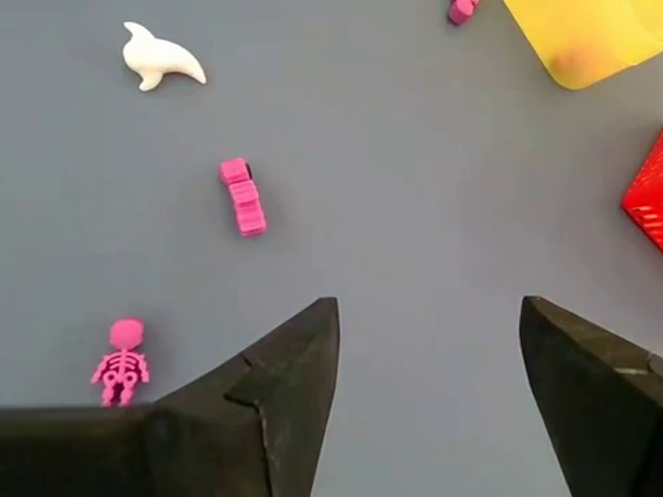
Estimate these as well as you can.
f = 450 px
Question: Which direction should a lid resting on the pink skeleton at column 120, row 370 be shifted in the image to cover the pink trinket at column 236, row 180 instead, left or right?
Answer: Right

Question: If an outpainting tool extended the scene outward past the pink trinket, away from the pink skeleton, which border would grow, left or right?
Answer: Right

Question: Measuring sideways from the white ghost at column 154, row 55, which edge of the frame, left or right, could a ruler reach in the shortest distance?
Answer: Left

